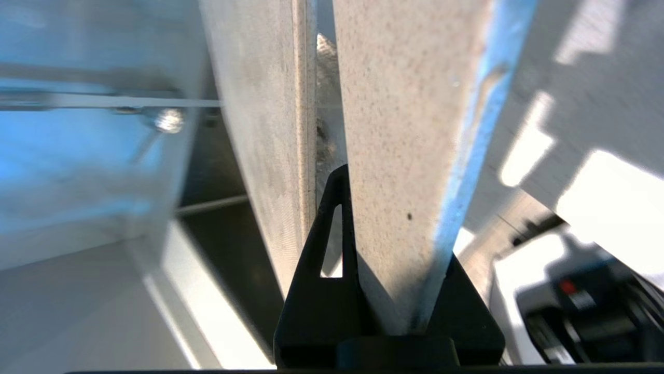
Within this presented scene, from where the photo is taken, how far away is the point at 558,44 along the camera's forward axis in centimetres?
24.5

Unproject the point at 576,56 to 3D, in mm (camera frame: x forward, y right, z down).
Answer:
(239, 176, -96)

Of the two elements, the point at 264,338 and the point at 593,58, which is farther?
the point at 264,338

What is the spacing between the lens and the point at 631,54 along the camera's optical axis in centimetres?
22.0

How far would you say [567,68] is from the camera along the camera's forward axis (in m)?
0.243

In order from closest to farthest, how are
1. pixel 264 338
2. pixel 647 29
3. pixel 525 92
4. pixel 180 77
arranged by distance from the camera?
pixel 647 29, pixel 525 92, pixel 264 338, pixel 180 77

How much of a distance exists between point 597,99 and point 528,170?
0.066 meters

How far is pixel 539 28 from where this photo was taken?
0.251m

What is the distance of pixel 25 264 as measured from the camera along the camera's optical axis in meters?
0.810

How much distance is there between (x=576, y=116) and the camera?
0.244 metres

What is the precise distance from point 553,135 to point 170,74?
765mm

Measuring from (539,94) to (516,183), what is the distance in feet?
0.236

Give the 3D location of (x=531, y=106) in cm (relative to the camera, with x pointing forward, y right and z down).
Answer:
(26.2, 15.8, -6.5)

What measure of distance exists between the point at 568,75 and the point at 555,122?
0.113 ft

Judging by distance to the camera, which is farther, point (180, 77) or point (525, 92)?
point (180, 77)

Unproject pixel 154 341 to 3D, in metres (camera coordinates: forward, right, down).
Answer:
(0.736, -0.395, 0.338)

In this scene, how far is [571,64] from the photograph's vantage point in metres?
0.241

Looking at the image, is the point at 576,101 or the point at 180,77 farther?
the point at 180,77

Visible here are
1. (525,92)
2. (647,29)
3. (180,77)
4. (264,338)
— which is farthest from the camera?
(180,77)

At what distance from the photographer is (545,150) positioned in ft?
0.856

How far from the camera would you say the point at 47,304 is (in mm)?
753

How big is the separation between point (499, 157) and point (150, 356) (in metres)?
0.801

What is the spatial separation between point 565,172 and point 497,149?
0.053 m
